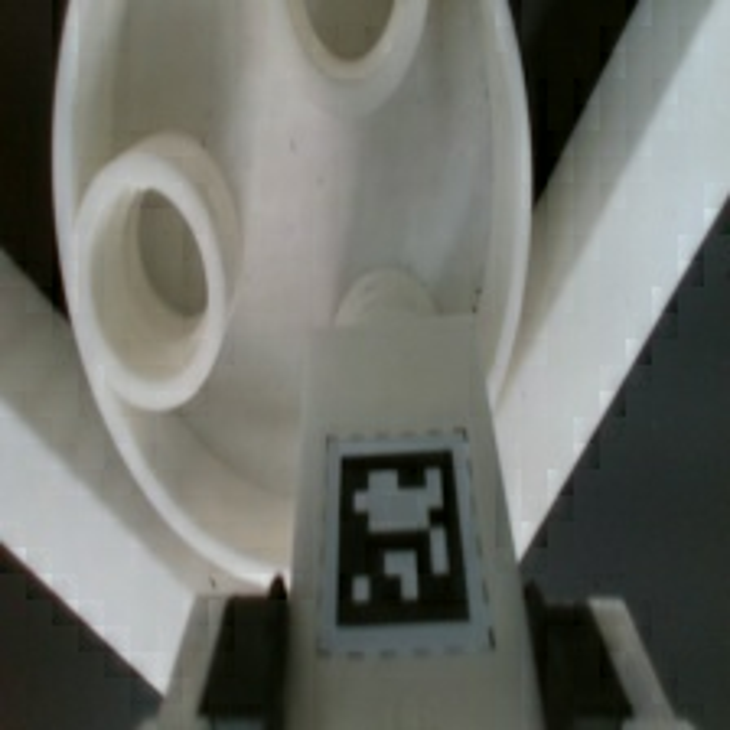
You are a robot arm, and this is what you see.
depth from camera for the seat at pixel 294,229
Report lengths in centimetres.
About 13.4 cm.
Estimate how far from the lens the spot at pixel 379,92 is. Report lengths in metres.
About 0.115 m.
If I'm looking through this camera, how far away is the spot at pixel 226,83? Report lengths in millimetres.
About 126 mm.
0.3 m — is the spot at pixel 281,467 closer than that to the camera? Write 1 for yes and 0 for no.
1
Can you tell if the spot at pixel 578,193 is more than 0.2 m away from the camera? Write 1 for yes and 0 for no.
0
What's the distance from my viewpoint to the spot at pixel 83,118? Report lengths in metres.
About 0.112 m.
